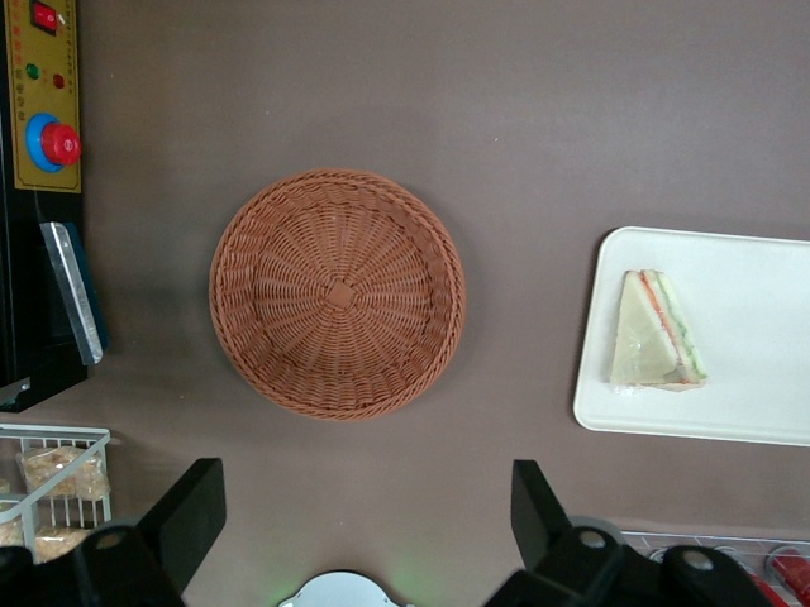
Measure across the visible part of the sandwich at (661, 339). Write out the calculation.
Physical span ≈ 13.3 cm
Edges: (657, 387), (667, 279)
Span in the image = √((667 − 657)² + (387 − 279)²) = 108 px
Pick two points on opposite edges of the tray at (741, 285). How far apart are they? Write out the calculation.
Physical span ≈ 26.6 cm
Edges: (690, 436), (706, 234)
Span in the image = √((706 − 690)² + (436 − 234)²) = 203 px
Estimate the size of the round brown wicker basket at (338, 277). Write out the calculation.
Physical span ≈ 29.0 cm
Edges: (210, 294), (463, 294)
Span in the image = 463 − 210 = 253 px
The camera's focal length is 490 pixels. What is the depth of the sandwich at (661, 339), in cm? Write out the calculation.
Distance from the camera = focal length × physical span ÷ span in the image = 490 × 13.3 ÷ 108 = 60.3 cm
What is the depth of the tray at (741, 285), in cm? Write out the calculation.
Distance from the camera = focal length × physical span ÷ span in the image = 490 × 26.6 ÷ 203 = 64.2 cm
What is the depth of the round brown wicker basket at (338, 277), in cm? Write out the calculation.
Distance from the camera = focal length × physical span ÷ span in the image = 490 × 29.0 ÷ 253 = 56.2 cm
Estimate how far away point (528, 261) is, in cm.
60.2
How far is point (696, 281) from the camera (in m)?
0.602
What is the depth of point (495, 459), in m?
0.663
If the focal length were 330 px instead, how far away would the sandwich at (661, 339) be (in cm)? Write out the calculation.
Distance from the camera = focal length × physical span ÷ span in the image = 330 × 13.3 ÷ 108 = 40.6 cm
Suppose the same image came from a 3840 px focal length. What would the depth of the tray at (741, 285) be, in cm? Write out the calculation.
Distance from the camera = focal length × physical span ÷ span in the image = 3840 × 26.6 ÷ 203 = 503.2 cm
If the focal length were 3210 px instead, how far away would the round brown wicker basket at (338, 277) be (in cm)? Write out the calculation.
Distance from the camera = focal length × physical span ÷ span in the image = 3210 × 29.0 ÷ 253 = 367.9 cm
